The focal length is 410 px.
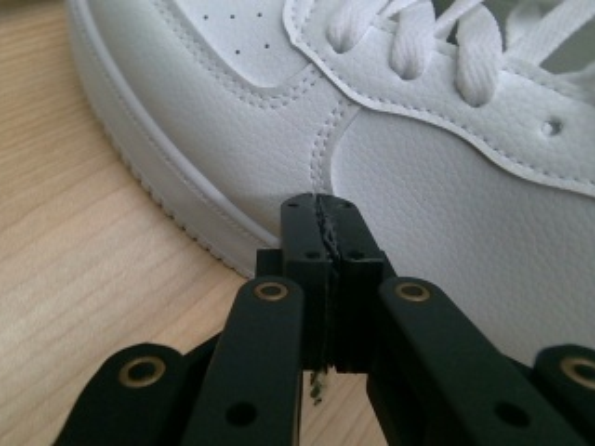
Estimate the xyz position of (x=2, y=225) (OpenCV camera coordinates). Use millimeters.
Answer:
(-88, 1, 115)

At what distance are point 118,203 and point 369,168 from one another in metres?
0.082

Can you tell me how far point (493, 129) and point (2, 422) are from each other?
141 mm

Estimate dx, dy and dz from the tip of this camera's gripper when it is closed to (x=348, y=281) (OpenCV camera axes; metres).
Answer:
(0.007, 0.010, -0.030)

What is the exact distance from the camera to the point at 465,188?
99 mm

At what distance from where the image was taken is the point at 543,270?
3.75 inches

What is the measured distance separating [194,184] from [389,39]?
2.66 inches

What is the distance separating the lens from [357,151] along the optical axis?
104mm

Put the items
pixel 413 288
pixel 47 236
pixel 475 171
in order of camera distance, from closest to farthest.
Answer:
1. pixel 413 288
2. pixel 475 171
3. pixel 47 236

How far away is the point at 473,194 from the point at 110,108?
0.359ft

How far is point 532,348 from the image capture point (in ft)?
0.324

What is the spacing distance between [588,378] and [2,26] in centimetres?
18.9

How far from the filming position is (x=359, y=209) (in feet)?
0.356

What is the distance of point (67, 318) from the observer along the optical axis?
0.370ft

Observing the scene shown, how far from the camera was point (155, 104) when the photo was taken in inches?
4.70

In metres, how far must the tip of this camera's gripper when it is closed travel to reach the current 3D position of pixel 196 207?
0.039

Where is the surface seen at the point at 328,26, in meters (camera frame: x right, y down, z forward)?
(0.007, -0.047, 0.097)

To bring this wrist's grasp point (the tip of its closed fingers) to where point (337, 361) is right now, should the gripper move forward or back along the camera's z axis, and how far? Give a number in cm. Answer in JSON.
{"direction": "back", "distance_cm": 2.5}

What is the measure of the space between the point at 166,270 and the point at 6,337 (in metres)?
0.047

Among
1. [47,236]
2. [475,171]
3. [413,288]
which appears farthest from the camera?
[47,236]

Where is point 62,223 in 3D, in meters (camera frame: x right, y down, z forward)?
(-0.073, 0.000, 0.121)

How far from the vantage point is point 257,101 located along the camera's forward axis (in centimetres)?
10.5

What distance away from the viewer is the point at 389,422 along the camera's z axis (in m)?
0.073

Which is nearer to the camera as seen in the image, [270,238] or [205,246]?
[270,238]

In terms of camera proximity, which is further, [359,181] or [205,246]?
[205,246]

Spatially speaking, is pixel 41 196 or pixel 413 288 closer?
pixel 413 288

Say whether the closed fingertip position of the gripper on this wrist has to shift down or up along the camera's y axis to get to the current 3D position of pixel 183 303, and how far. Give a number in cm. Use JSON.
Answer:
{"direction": "down", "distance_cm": 2.4}
